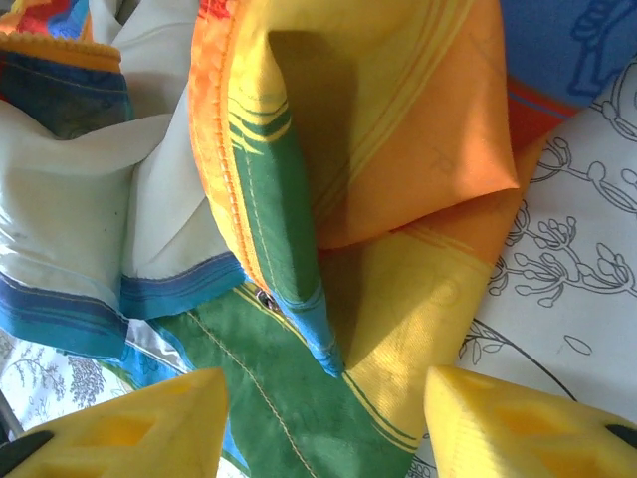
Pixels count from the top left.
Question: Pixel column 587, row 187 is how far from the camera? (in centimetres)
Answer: 10.7cm

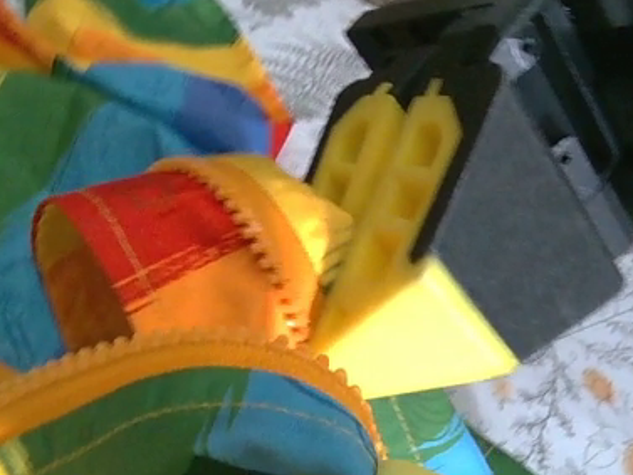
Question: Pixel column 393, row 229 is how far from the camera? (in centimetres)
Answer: 12.7cm

